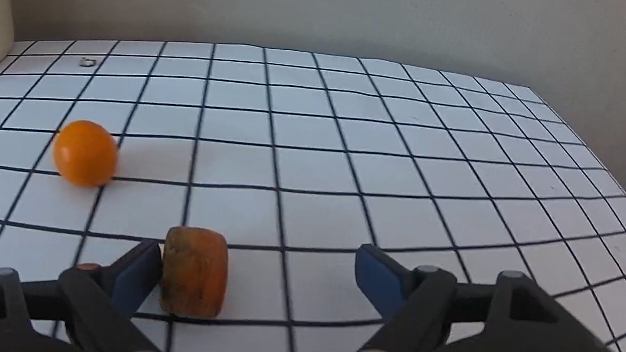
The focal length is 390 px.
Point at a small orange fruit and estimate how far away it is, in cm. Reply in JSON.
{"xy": [85, 152], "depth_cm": 18.0}
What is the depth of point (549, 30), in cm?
37.3
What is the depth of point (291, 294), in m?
0.162
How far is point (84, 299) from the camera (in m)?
0.073
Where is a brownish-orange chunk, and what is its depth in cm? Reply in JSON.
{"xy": [195, 256], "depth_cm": 12.3}
